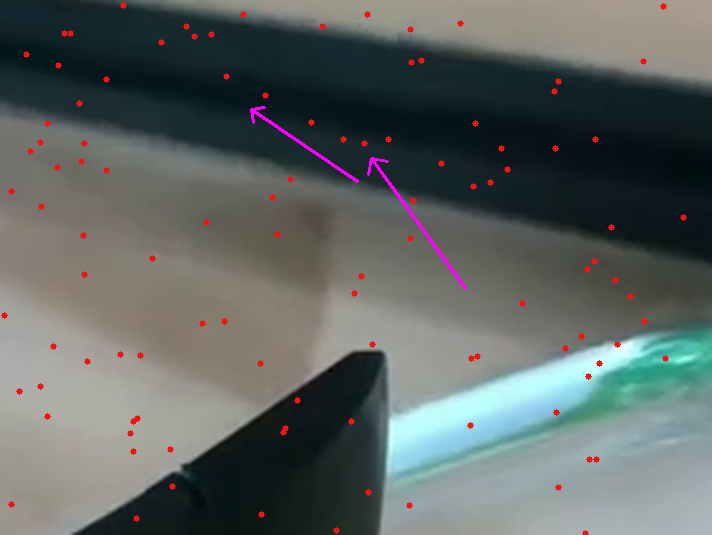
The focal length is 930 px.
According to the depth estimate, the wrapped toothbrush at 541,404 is 13 centimeters from the camera.
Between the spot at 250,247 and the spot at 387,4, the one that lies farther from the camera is the spot at 250,247.
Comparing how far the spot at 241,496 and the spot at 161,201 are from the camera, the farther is the spot at 161,201.
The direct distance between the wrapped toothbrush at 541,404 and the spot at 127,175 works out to 8 centimeters.
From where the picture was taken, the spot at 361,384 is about 10 centimeters away.
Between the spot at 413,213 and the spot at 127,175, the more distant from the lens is the spot at 127,175.
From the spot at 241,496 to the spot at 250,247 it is 9 centimeters.
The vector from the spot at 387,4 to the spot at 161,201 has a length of 6 centimeters.
